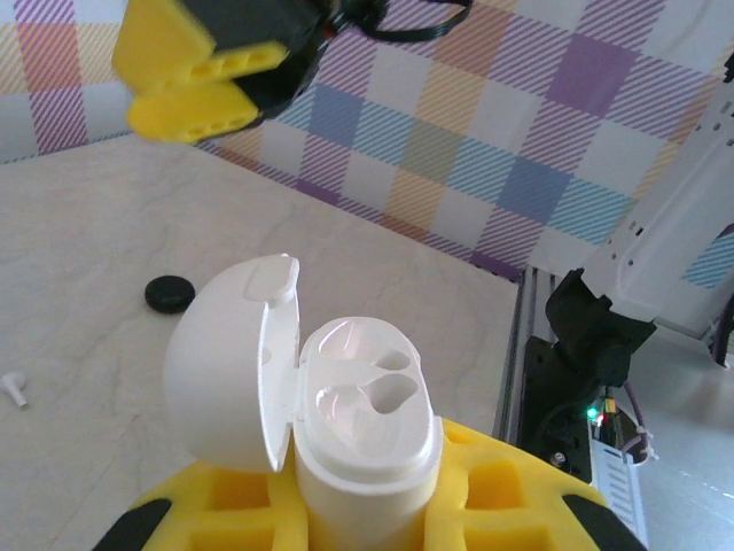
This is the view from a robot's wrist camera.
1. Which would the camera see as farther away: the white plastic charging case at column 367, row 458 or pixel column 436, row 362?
pixel column 436, row 362
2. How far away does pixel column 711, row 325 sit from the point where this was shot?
Roughly 68.9 cm from the viewpoint.
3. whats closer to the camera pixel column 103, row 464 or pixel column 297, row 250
Pixel column 103, row 464 sits closer.
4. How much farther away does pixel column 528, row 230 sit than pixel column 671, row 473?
Around 28.6 cm deeper.
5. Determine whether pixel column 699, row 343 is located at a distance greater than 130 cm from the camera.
No.
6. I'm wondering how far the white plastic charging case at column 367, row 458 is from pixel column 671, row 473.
I'd say 54.0 cm.
